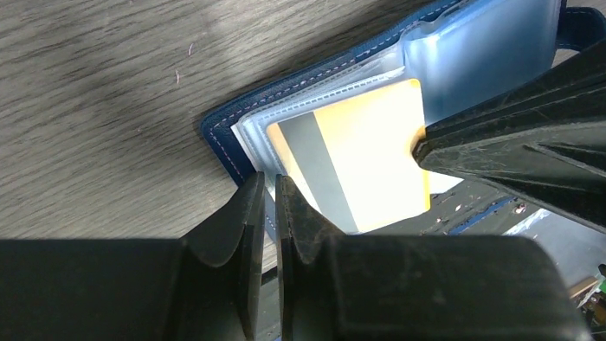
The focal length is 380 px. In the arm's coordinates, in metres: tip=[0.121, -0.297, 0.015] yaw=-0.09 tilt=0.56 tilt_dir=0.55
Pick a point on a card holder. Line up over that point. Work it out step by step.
Card holder: at (581, 27)
Where the gripper would land: (261, 174)
Gap right in the image ≈ 0.130 m
Gap up in the image ≈ 0.053 m
Image right, in the arm's axes = (cos(yaw), sin(yaw)) = (cos(-0.09), sin(-0.09)) = (0.996, -0.090)
Image up, in the arm's axes = (-sin(yaw), cos(yaw)) = (0.090, 0.996)
Move = gap right × image right + gap up × image up = 0.130 × (0.996, -0.090) + 0.053 × (0.090, 0.996) = (0.134, 0.041) m
Target = tip + move = (0.121, -0.297) + (0.134, 0.041) = (0.255, -0.256) m
Distance to move = √(0.134² + 0.041²) = 0.140 m
Already lined up (within 0.02 m)? 0.140 ≥ 0.02, so no
